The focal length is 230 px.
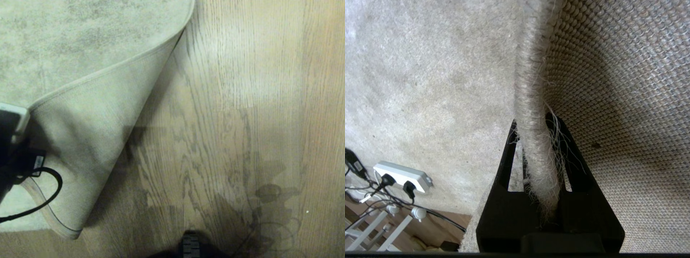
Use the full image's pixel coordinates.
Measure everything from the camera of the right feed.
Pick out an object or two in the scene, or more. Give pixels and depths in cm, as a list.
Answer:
- white power strip (402, 175): 63.6 cm

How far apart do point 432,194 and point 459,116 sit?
16.01 inches

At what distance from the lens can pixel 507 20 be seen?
10.27 inches

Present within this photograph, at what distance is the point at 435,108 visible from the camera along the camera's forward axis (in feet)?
1.39

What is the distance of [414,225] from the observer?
1.11 meters

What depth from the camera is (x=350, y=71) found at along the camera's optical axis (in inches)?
18.36

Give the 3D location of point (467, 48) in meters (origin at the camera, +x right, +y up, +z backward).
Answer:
(-0.065, 0.107, -0.307)

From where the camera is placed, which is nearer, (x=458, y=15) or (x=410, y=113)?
(x=458, y=15)

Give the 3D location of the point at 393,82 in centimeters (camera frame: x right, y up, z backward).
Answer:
(-22.8, 8.6, -42.6)

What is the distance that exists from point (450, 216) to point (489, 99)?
23.06 inches

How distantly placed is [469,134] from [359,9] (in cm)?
25.6

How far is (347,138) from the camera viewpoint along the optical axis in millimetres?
717

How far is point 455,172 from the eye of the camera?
21.43 inches

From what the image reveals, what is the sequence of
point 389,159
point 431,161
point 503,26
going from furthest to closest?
point 389,159 → point 431,161 → point 503,26

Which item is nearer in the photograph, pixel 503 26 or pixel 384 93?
pixel 503 26

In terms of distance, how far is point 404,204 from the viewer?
88.9 centimetres

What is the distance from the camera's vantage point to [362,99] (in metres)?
0.52
